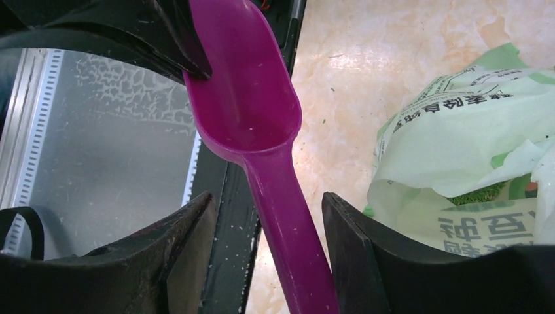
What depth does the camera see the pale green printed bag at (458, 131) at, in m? The depth is 0.179 m.
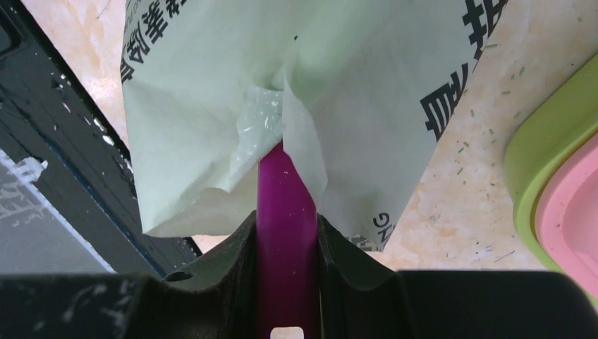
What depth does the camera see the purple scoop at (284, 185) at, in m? The depth is 0.114 m.
